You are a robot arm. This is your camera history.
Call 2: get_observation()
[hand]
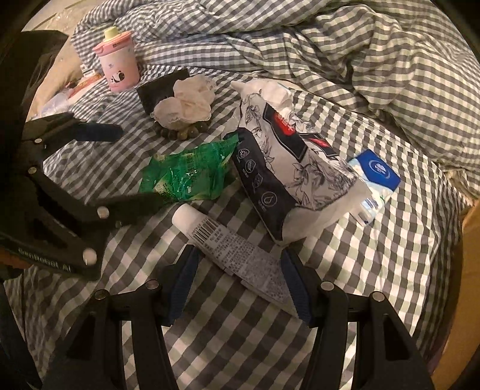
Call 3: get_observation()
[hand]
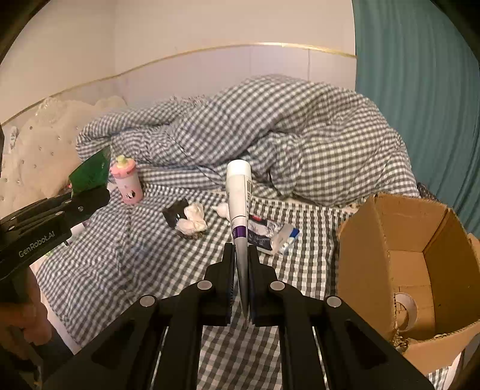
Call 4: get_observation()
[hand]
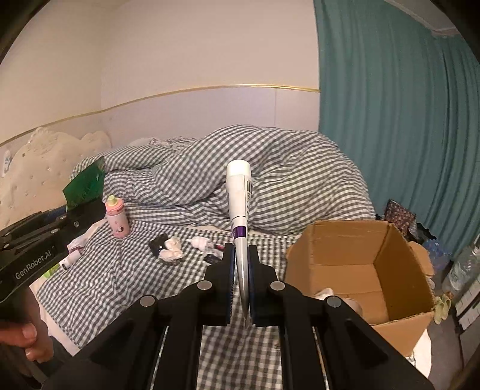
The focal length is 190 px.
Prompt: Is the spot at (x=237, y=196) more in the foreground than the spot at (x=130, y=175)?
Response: yep

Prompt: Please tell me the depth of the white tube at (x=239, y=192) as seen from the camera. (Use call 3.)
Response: 0.12 m

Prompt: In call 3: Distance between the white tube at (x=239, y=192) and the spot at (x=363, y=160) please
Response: 0.43 m

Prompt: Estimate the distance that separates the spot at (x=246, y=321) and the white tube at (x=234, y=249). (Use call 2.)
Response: 0.05 m

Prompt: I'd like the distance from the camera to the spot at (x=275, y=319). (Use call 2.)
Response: 0.10 m

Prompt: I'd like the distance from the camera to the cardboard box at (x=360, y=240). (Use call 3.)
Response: 0.25 m

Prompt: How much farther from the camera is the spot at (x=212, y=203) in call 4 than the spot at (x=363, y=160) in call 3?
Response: 0.26 m

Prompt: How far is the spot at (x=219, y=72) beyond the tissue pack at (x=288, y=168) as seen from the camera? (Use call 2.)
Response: 0.16 m

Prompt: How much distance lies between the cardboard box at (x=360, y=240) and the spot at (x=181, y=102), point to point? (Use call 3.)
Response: 0.76 m

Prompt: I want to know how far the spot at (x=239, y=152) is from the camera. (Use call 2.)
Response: 0.14 m

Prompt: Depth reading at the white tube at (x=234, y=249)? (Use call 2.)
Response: 0.13 m

